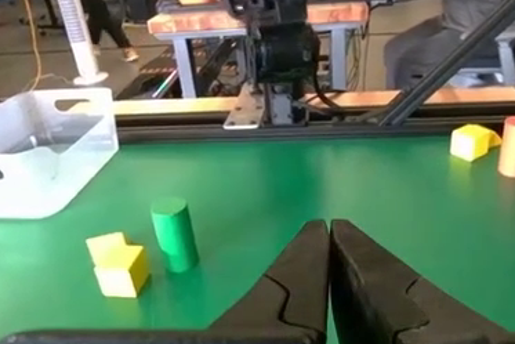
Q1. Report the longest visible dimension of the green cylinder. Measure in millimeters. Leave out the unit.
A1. 65

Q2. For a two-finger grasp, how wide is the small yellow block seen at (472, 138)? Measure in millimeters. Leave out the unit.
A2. 52

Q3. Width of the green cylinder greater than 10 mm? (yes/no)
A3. yes

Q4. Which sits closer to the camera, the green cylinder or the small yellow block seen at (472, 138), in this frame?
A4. green cylinder

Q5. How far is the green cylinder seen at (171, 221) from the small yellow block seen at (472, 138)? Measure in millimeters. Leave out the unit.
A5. 349

